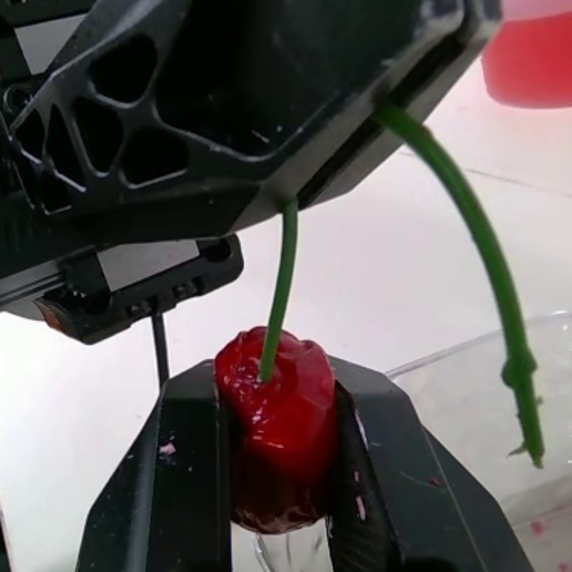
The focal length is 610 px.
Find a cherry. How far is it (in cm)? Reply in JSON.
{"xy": [273, 427], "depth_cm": 7.4}
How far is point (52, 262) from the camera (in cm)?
9.6
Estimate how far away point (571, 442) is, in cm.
24.4
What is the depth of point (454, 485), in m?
0.06
